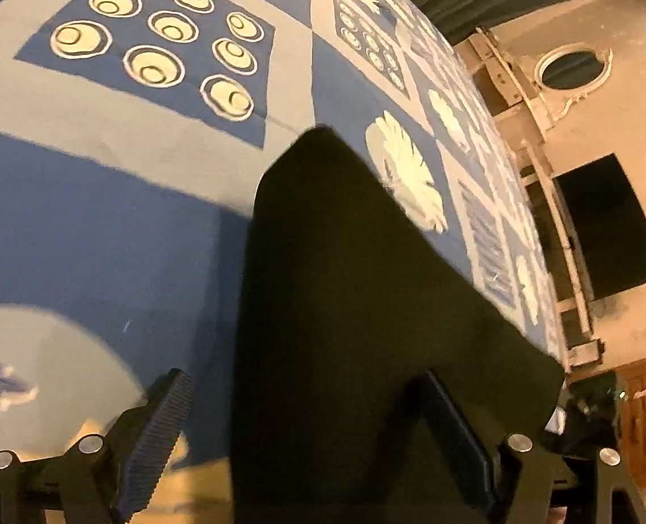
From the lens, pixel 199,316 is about 11.1 cm away.
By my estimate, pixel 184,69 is 14.1 cm from the camera.
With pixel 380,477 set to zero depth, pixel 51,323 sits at -2.8 cm.
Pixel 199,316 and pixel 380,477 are 8.4 cm apart.
